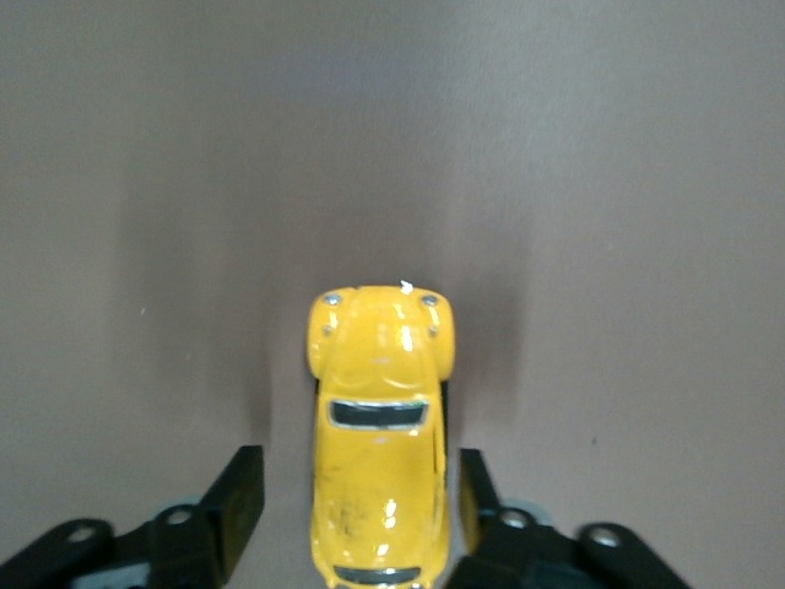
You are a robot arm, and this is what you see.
### Say whether I should move up or down, in my camera's view, to point at the car @ (379, 430).
Up

### How far across, left or right, is the car @ (379, 430) from the jaws? In millimetres, please.
6mm to the right

